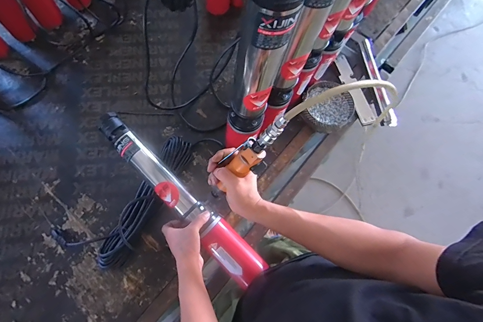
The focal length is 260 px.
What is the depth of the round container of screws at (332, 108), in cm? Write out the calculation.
Endpoints: (299, 114), (355, 114)
Physical size ≈ 15.4 cm
Apparent size = 355 - 299 = 56 px
Depth = focal length × physical size / apparent size = 260 × 15.4 / 56 = 71.5 cm
